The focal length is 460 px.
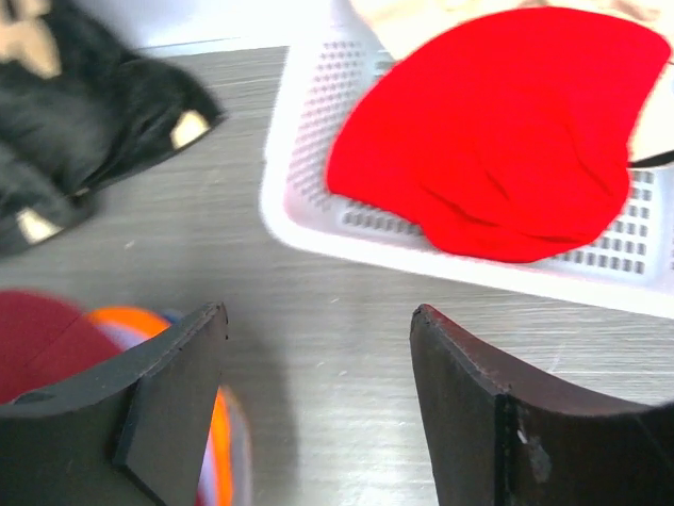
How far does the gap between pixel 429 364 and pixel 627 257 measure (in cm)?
34.5

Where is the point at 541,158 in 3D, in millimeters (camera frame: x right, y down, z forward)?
(168, -78, 383)

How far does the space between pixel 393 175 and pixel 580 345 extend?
21.0cm

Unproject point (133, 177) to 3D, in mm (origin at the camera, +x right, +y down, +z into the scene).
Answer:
(-211, -78, 470)

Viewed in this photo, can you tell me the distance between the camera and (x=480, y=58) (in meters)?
0.390

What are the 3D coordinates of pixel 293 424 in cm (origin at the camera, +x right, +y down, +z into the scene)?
(-3.8, 15.0, 39.9)

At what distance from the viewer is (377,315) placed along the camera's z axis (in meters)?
0.410

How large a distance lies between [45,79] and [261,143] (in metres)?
0.188

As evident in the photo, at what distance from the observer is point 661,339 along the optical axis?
37.7cm

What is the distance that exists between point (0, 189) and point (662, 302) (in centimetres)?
49.5

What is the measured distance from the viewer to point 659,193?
0.392 m

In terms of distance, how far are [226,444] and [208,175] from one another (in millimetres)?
272

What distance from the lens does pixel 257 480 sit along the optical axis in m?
0.394

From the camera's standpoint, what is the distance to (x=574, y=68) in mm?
366

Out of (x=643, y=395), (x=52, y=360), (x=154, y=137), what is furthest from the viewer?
(x=154, y=137)

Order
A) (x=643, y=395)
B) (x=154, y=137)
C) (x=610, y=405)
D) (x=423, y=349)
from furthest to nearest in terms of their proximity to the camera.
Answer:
(x=154, y=137) → (x=643, y=395) → (x=423, y=349) → (x=610, y=405)

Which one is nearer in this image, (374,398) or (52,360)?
(52,360)

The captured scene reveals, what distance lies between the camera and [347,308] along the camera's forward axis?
41.4cm

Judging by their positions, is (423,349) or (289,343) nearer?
(423,349)

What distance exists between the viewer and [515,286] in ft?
0.988

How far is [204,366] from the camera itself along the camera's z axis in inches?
4.86

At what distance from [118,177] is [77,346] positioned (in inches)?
10.74

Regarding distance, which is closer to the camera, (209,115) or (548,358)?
(548,358)
